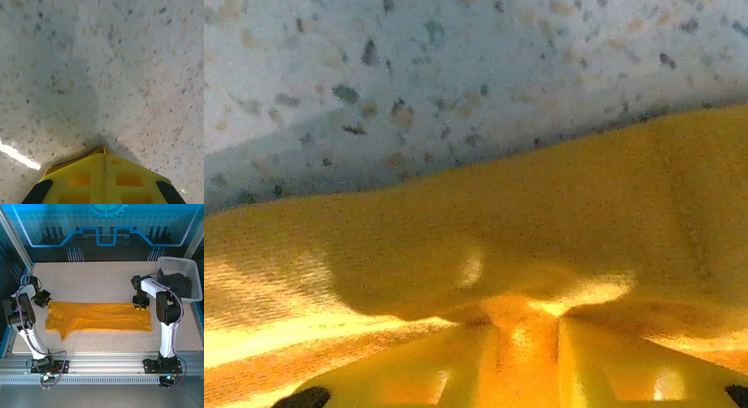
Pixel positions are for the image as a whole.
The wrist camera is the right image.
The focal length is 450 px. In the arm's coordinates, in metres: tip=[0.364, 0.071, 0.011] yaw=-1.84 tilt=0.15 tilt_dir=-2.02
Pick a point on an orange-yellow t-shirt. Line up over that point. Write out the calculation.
Orange-yellow t-shirt: at (609, 211)
Going straight down, the gripper lands at: (524, 339)
Error right in the picture ~ 0.013 m
Error up in the picture ~ 0.035 m
Picture right, in the arm's axes = (cos(yaw), sin(yaw)) = (cos(-1.84), sin(-1.84)) = (-0.266, -0.964)
Picture up, in the arm's axes = (-sin(yaw), cos(yaw)) = (0.964, -0.266)
Move = error right * picture right + error up * picture up = 0.013 * (-0.266, -0.964) + 0.035 * (0.964, -0.266) = (0.030, -0.022) m
Goal = tip + move = (0.364, 0.071) + (0.030, -0.022) = (0.394, 0.049) m
Distance to move = sqrt(0.030**2 + (-0.022)**2) = 0.037 m
Lined up to begin with (within 0.02 m)? 0.037 >= 0.02, so no
